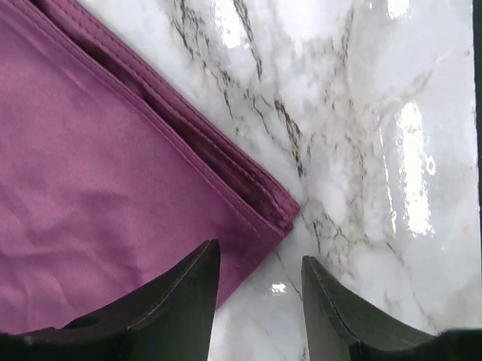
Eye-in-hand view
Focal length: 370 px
Which way must you shift to be aligned with the napkin at <79, 176>: left or right? Answer: left
What's the approach distance from the fingertips to the napkin at <79, 176>, in millimetres? No need to be exact. Answer: 34
